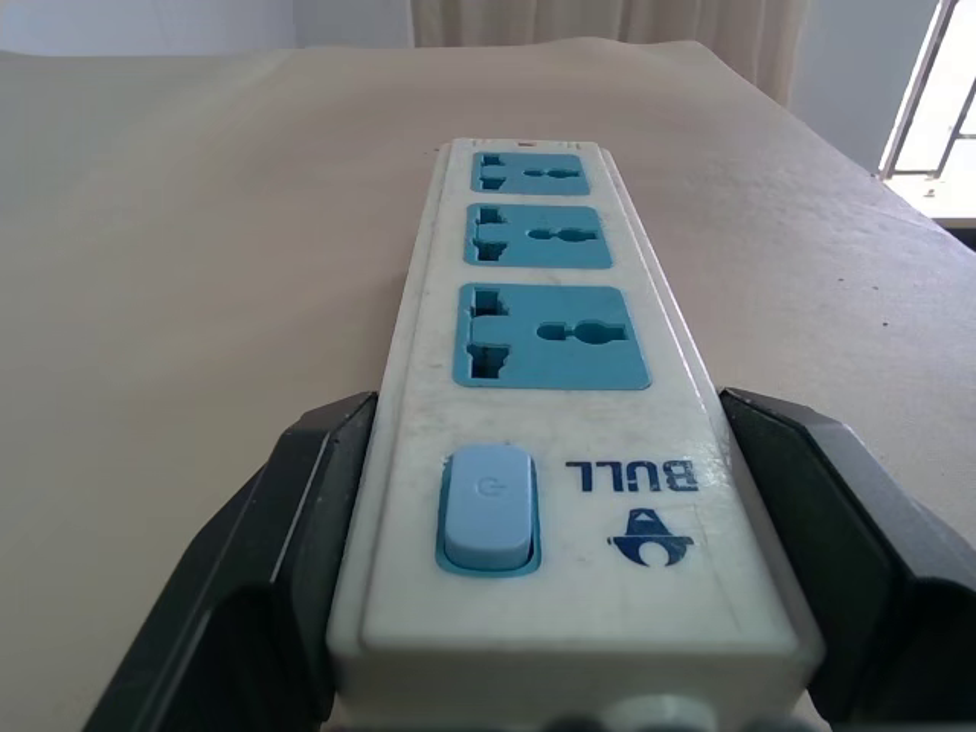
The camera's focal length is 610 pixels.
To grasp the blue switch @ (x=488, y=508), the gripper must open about 0.012 m.
